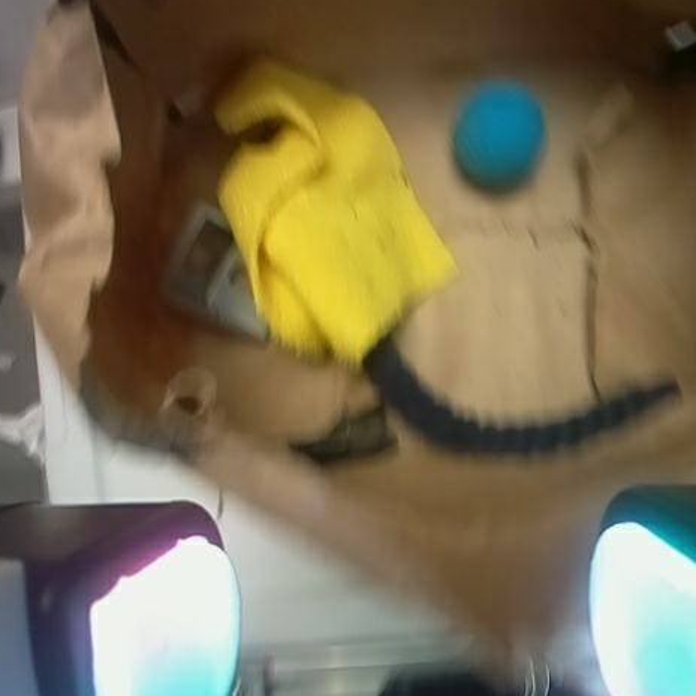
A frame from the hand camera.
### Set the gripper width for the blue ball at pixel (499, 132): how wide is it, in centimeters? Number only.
4.3

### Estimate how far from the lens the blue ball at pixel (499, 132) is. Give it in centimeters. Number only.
22.1

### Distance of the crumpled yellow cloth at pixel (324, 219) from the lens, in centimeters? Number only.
21.3

